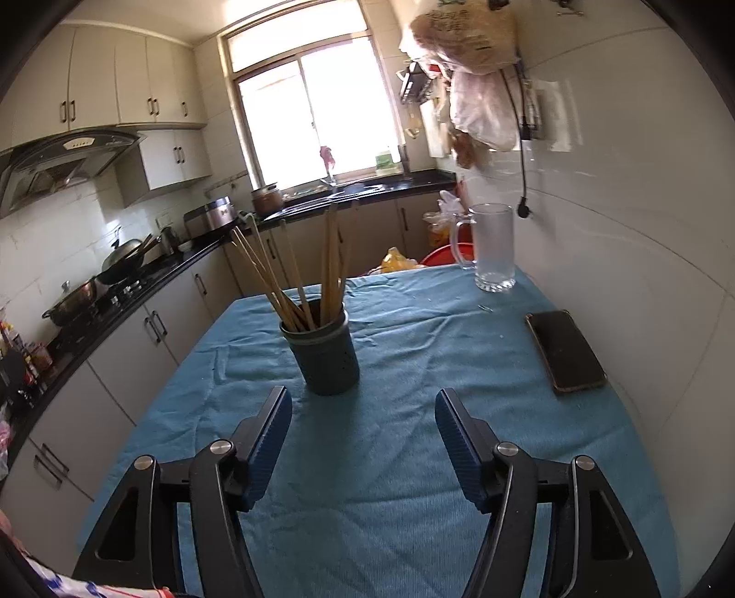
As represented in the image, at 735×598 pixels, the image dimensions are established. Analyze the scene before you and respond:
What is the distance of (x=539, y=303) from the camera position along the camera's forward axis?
41.5 centimetres

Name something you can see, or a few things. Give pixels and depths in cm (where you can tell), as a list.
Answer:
- desk [391, 482]: 23.4 cm
- phone [567, 349]: 30.2 cm
- holder [326, 354]: 32.0 cm
- mug [491, 248]: 45.2 cm
- chopsticks [299, 285]

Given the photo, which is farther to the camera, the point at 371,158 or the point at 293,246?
the point at 371,158

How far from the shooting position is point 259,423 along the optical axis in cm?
8.9

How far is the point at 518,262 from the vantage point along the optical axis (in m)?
0.760

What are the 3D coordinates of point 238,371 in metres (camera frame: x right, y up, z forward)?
(-0.208, -0.089, 0.435)

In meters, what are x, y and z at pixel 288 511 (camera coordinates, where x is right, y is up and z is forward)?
(-0.072, -0.188, 0.221)

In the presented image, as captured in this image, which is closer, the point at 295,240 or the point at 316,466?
the point at 316,466

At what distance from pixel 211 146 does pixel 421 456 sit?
2.439m

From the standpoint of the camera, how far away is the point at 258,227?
152.9cm

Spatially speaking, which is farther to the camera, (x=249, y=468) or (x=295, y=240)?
(x=295, y=240)

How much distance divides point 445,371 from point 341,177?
6.353 feet

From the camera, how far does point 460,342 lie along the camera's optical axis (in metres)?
0.387

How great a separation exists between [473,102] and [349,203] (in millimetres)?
966

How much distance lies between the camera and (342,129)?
173.3 cm

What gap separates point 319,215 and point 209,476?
1.550m

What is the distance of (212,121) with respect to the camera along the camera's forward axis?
1590 millimetres

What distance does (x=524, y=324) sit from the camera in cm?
38.4
